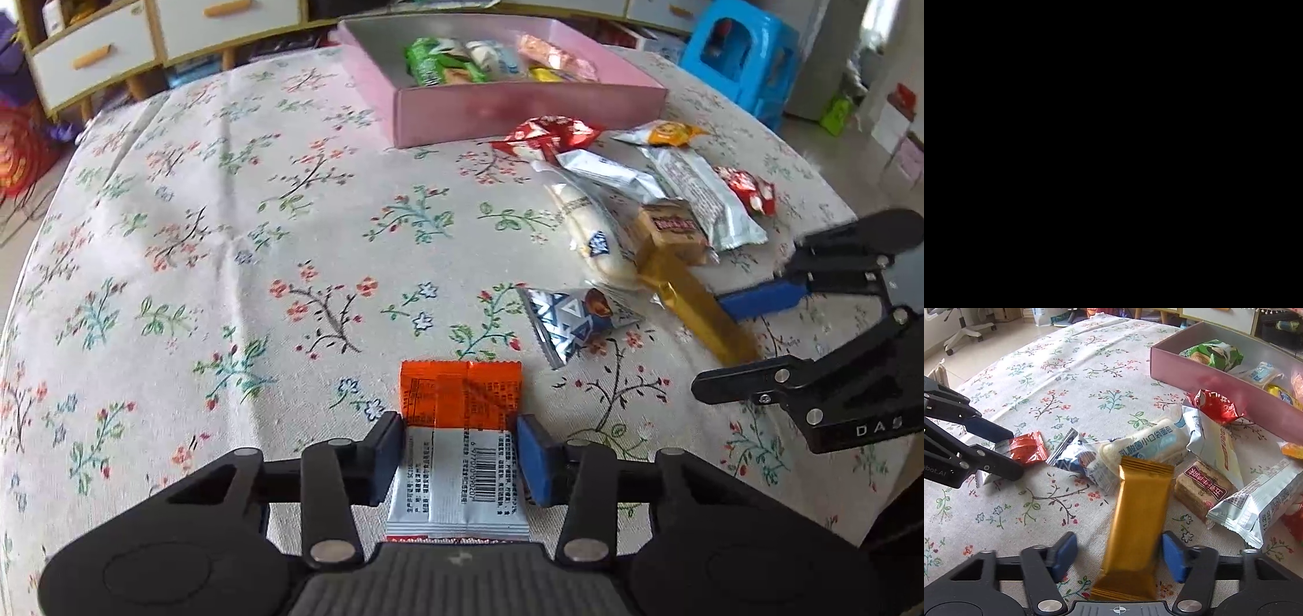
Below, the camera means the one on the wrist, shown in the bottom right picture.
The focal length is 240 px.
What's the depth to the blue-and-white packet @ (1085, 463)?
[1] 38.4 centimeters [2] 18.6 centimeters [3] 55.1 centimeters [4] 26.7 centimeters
2

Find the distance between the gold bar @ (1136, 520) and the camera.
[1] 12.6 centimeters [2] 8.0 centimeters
1

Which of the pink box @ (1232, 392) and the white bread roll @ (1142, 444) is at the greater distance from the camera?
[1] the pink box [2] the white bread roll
1

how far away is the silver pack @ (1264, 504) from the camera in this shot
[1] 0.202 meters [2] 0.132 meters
2

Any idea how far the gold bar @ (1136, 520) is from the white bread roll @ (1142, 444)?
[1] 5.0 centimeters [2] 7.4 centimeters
2

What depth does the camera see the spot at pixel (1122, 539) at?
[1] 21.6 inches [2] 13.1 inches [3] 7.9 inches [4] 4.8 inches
4

